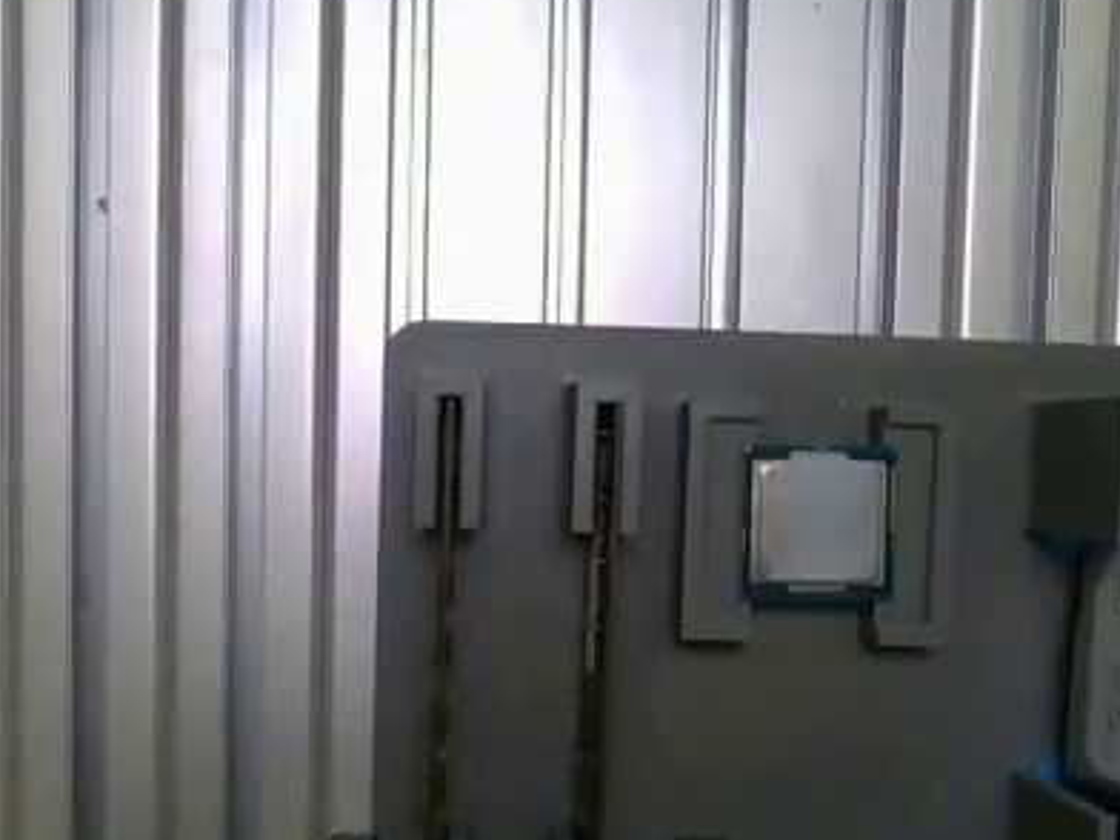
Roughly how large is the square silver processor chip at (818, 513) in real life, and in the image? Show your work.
Physical size ≈ 3.4 cm
Opposite edges: (817, 594), (820, 448)
Apparent size = √((820 - 817)² + (594 - 448)²) = 146 px
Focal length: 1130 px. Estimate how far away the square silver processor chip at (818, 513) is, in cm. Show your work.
Distance = focal length × physical size / apparent size = 1130 × 3.4 / 146 = 26.3 cm
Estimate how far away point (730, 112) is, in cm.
27.9
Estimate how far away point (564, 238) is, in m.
0.281
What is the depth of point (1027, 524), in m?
0.276
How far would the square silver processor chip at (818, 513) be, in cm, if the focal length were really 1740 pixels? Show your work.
Distance = focal length × physical size / apparent size = 1740 × 3.4 / 146 = 40.5 cm
